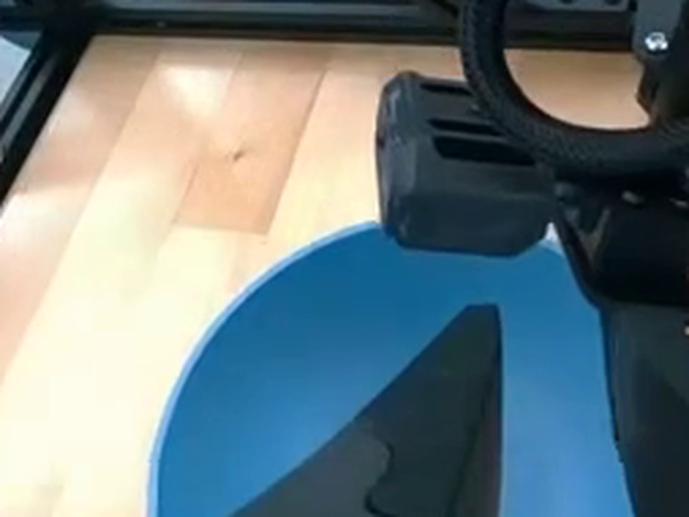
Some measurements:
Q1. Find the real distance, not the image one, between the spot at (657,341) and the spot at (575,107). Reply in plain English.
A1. Close to 0.299 m.

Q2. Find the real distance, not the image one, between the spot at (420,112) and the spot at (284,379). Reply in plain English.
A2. Close to 0.139 m.

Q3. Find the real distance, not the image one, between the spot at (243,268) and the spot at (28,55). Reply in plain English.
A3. Close to 0.192 m.

